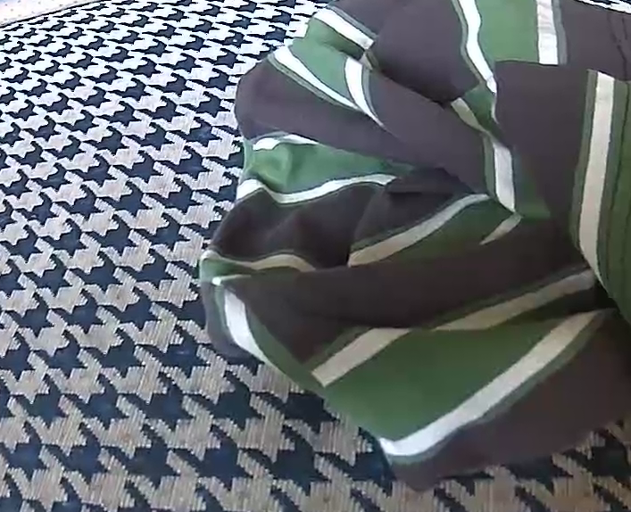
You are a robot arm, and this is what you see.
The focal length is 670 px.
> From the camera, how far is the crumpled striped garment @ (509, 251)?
The distance from the camera to the crumpled striped garment @ (509, 251) is 18.5 cm.
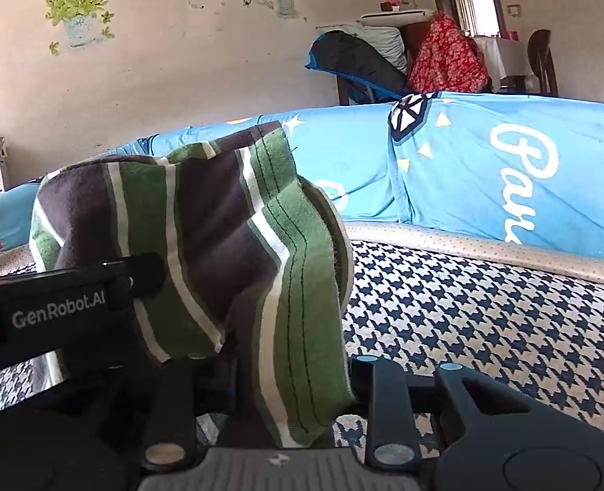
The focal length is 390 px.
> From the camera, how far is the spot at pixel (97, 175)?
The distance from the camera to the spot at pixel (97, 175) is 16.3 cm.
